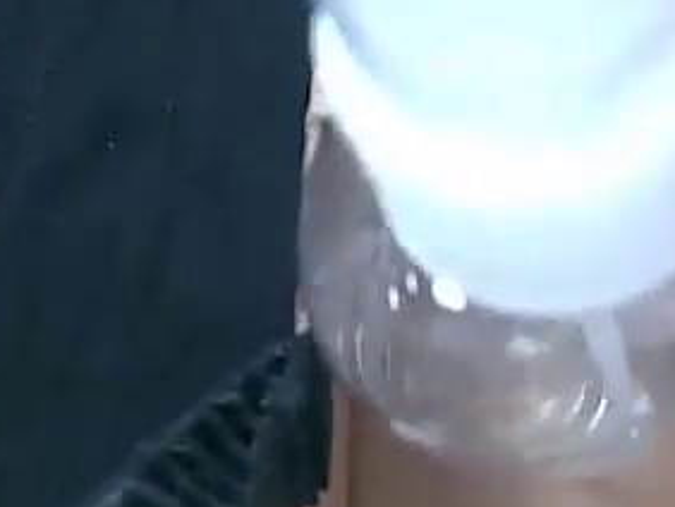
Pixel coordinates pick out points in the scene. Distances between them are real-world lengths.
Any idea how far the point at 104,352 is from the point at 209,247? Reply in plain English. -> The vector from the point at 104,352 to the point at 209,247 has a length of 0.024 metres.
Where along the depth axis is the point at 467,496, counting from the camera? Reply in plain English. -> The camera's distance to the point at 467,496 comes out to 0.174 metres.
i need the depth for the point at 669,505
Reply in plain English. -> Seen from the camera, the point at 669,505 lies at a depth of 0.170 metres.
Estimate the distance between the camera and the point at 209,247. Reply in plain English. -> The camera's distance to the point at 209,247 comes out to 0.181 metres.
